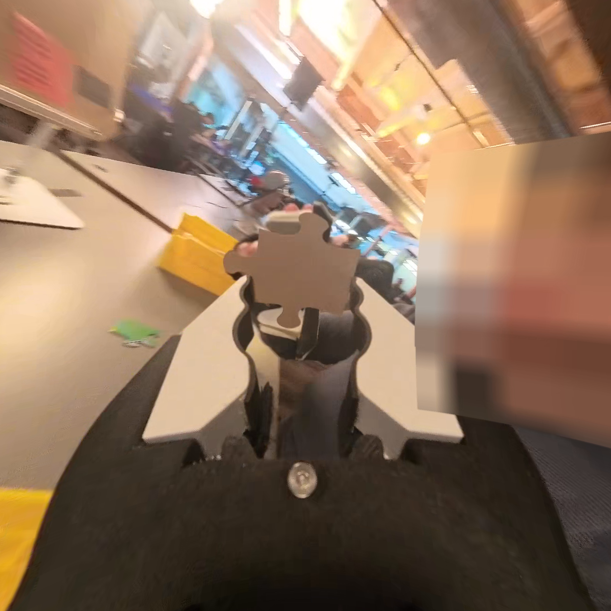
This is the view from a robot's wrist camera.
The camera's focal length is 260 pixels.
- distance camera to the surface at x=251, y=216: 184 centimetres
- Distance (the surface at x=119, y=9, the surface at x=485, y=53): 288 centimetres
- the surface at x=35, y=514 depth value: 13 centimetres
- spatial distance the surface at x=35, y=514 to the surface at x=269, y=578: 18 centimetres
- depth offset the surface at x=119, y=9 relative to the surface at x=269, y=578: 40 centimetres
